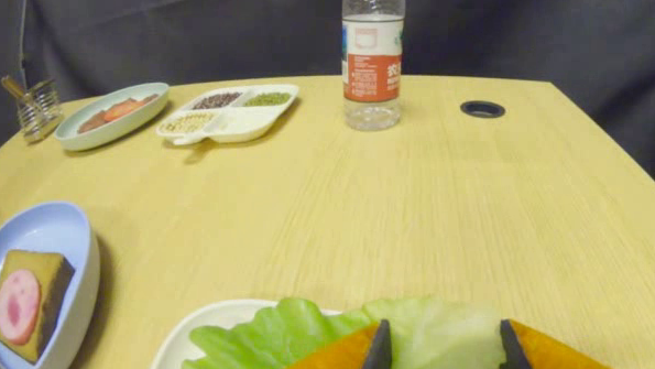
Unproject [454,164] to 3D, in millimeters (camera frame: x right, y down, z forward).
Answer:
(114, -21, 307)

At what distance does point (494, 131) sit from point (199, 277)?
1.088 ft

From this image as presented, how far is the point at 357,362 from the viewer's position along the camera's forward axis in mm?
116

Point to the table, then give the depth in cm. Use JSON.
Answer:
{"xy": [459, 212], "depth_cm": 24.7}

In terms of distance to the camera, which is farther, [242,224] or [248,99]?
[248,99]

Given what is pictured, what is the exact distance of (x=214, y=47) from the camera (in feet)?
2.290

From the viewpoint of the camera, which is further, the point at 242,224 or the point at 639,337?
the point at 242,224

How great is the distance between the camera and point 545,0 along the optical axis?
19.80 inches

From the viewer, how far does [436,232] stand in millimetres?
231

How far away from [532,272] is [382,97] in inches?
9.97

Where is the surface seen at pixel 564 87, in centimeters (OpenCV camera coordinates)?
(47.6, -23.9, 59.1)

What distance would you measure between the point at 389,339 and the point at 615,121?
2.537 feet

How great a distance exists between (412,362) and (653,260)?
18.7cm

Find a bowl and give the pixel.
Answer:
[74, 289]

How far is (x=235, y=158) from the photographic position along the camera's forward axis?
370 millimetres

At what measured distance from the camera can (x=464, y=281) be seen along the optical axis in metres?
0.189

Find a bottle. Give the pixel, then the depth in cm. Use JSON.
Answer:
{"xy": [374, 35], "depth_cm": 31.7}

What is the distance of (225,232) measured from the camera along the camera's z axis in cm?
26.2

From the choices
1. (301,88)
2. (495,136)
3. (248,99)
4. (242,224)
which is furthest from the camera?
(301,88)

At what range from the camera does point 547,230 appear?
0.692 feet
